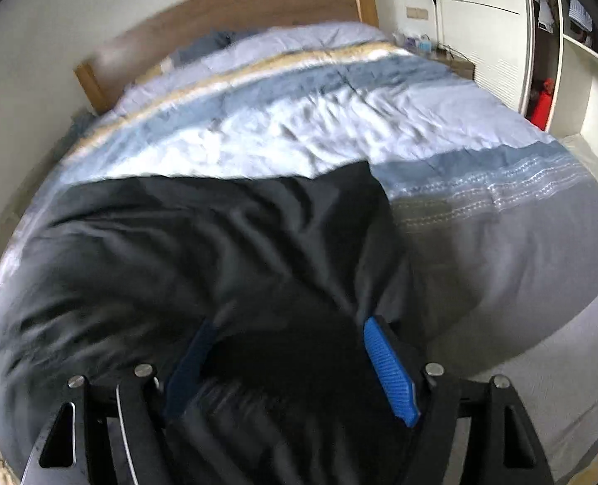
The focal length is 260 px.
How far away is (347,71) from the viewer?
2.003 ft

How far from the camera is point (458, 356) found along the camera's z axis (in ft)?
0.498

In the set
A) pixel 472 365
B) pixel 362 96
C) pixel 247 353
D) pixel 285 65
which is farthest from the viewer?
pixel 285 65

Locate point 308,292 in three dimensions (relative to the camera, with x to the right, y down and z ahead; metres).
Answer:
(0.005, 0.026, 0.131)

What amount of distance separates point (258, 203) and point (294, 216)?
0.027 metres

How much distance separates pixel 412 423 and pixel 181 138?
2.016ft

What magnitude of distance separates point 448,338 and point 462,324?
17mm

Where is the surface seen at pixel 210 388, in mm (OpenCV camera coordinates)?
(-40, 67, 98)

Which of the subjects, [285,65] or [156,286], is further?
[285,65]

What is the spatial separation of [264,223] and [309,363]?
0.088 m

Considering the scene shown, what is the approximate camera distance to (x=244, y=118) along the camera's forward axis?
0.494 meters

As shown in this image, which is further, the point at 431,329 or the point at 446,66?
the point at 446,66

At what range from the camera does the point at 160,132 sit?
58.3 cm

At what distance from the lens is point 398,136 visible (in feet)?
1.111

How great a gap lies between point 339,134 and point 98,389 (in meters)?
0.403

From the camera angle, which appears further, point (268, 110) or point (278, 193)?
point (268, 110)

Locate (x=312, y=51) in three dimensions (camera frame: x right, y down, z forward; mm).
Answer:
(66, -795, 840)

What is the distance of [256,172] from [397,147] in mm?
201

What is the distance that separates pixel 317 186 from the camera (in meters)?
0.175

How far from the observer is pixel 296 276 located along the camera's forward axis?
13.6 centimetres

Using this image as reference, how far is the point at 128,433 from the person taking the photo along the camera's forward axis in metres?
0.037

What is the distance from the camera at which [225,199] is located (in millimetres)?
172

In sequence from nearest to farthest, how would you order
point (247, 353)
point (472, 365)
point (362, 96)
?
1. point (247, 353)
2. point (472, 365)
3. point (362, 96)
